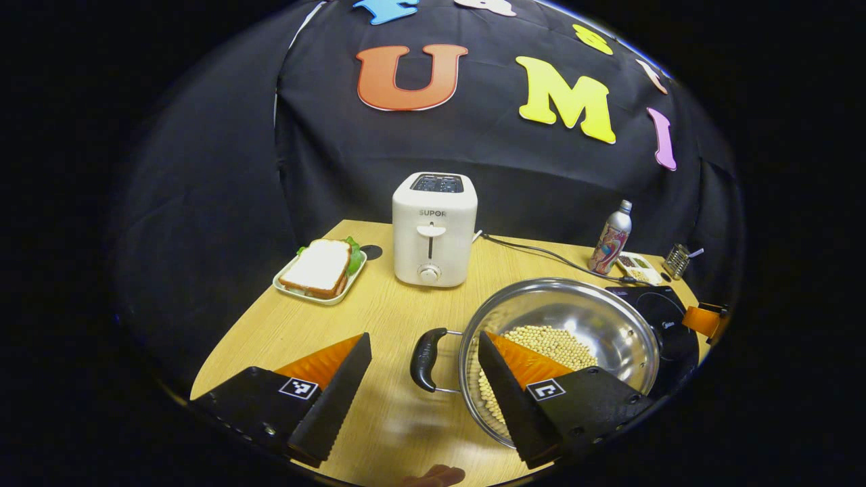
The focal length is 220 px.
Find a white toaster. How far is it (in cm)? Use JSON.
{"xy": [434, 200], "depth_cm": 27.0}
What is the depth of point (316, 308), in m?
0.273
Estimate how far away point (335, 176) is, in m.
0.538
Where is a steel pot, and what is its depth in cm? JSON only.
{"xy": [570, 305], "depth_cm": 23.9}
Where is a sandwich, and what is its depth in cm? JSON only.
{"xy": [316, 276], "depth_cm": 28.7}
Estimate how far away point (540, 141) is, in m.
0.475
